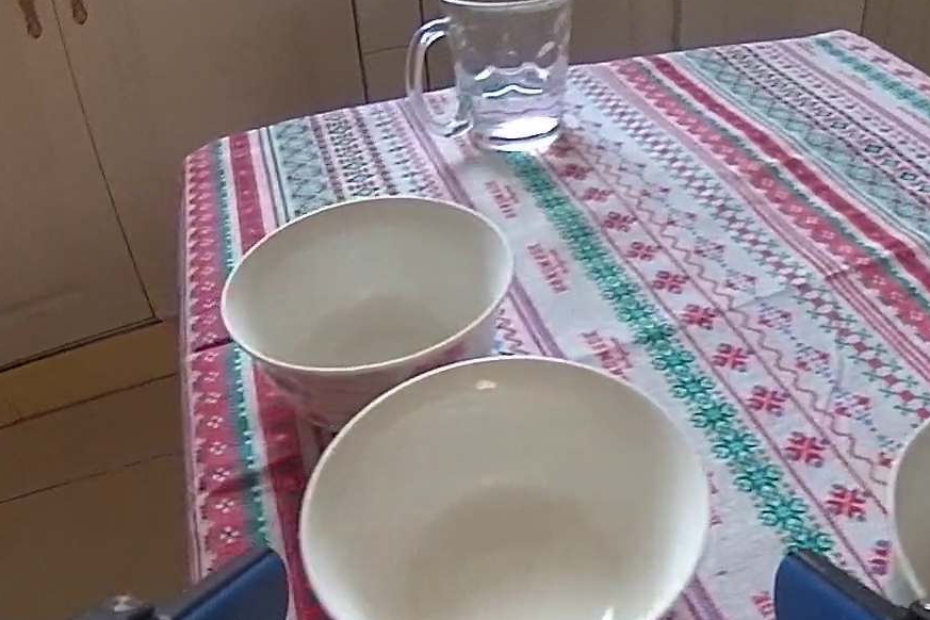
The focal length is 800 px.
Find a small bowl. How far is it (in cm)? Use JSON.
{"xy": [366, 294], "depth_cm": 33.0}
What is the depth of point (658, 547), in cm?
22.2
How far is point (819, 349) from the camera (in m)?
0.325
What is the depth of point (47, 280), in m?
0.963
